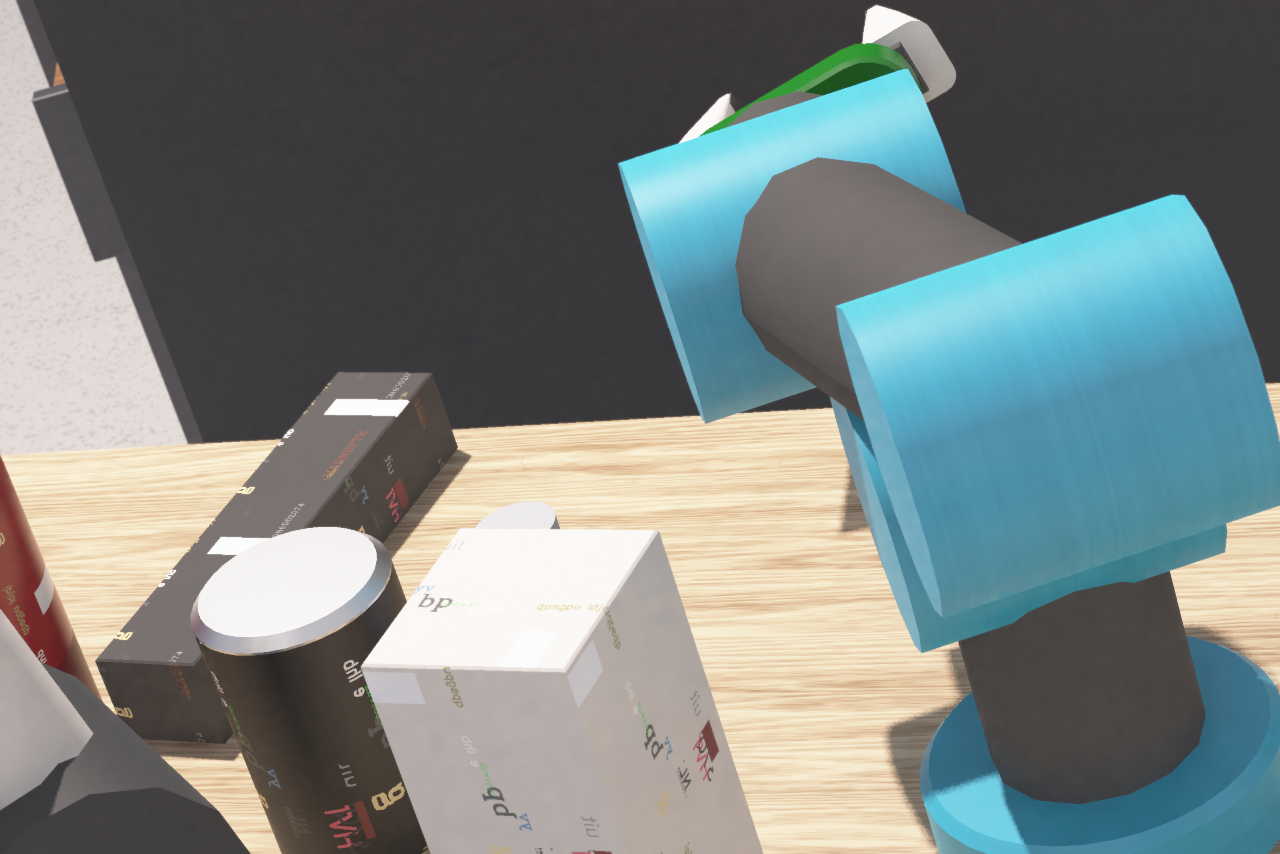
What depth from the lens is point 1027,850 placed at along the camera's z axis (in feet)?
4.407

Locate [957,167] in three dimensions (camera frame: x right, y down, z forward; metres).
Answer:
(0.142, -0.116, 1.854)

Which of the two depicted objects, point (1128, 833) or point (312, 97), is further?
point (312, 97)

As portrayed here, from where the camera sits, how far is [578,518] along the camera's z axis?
1.660 metres

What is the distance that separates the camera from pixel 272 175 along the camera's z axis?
1979 mm

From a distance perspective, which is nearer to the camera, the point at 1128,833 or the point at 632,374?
the point at 1128,833

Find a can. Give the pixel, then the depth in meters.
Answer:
(310, 687), 1.440 meters

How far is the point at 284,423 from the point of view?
2.066 metres

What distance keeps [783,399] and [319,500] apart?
1.206 ft

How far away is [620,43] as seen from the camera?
1.873 m

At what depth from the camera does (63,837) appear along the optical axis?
4.202ft

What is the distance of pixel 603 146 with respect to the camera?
6.262 feet

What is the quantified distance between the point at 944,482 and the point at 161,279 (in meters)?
0.956

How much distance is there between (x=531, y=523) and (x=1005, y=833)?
20.5cm

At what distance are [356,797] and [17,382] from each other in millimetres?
2112

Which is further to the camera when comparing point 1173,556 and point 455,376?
point 455,376

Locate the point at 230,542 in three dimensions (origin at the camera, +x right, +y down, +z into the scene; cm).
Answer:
(-16.2, 4.6, 164.1)

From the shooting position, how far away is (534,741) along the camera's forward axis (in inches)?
46.53
